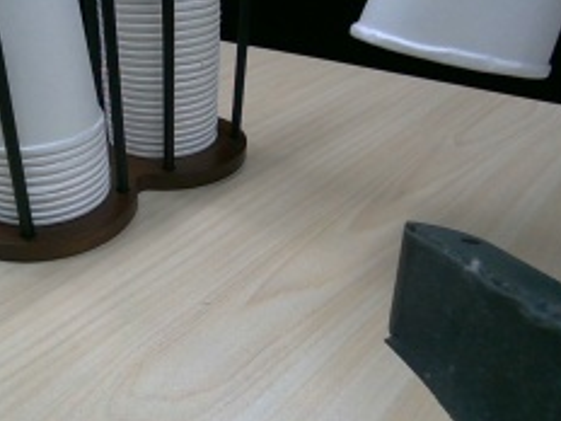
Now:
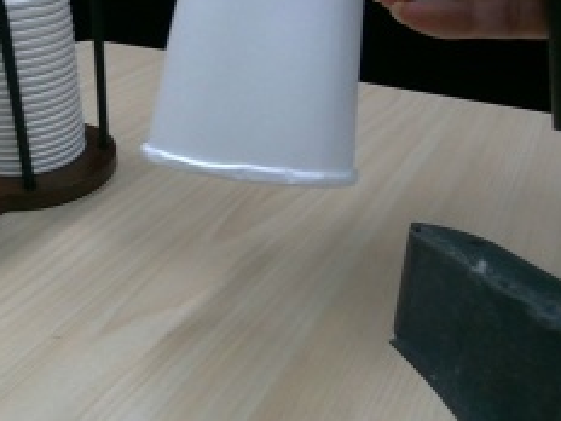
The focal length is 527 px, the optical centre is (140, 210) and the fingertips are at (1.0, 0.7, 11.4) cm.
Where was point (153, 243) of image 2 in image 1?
[290, 227]
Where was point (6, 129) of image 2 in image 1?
[155, 113]
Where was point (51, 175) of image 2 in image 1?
[188, 159]
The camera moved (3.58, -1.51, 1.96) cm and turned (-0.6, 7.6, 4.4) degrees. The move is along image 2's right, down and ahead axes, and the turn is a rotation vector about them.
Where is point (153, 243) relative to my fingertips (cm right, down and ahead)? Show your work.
In image 1: (290, 227)
Lens distortion: small
Corrected for the turn = (290, 227) rotated by (0.6, -7.6, -4.4) degrees = (217, 212)
Disparity in x = 217 - 153 = 64 px
Pixels from centre = 217 - 140 = 77 px
Depth = (focal length · move right - pixels from centre · move ahead) / disparity = (527 · 3.58 - 77 · 1.96) / 64 = (1886.66 - 150.92) / 64 = 1735.74 / 64 = 27.1 cm
Right of the camera = (x - centre x) · depth / focal length = (153 - 140) · 27.1 / 527 = 0.7 cm
Down from the camera = (y - centre y) · depth / focal length = (243 - 210) · 27.1 / 527 = 1.7 cm
From the fingertips = (right, down, depth) - fingertips = (0.7, 1.7, 27.1) - (1.0, 0.7, 11.4) = (-0.3, 1.0, 15.7) cm
Between the fingers? no
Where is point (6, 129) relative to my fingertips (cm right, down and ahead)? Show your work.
In image 1: (155, 113)
Lens distortion: small
Corrected for the turn = (155, 113) rotated by (0.6, -7.6, -4.4) degrees = (77, 109)
Disparity in x = 77 - 6 = 71 px
Pixels from centre = 77 - 140 = -63 px
Depth = (focal length · move right - pixels from centre · move ahead) / disparity = (527 · 3.58 - (-63) · 1.96) / 71 = (1886.66 - (-123.48)) / 71 = 2010.14 / 71 = 28.3 cm
Right of the camera = (x - centre x) · depth / focal length = (6 - 140) · 28.3 / 527 = -7.2 cm
Down from the camera = (y - centre y) · depth / focal length = (129 - 210) · 28.3 / 527 = -4.3 cm
From the fingertips = (right, down, depth) - fingertips = (-7.2, -4.3, 28.3) - (1.0, 0.7, 11.4) = (-8.2, -5.0, 16.9) cm
Between the fingers? no
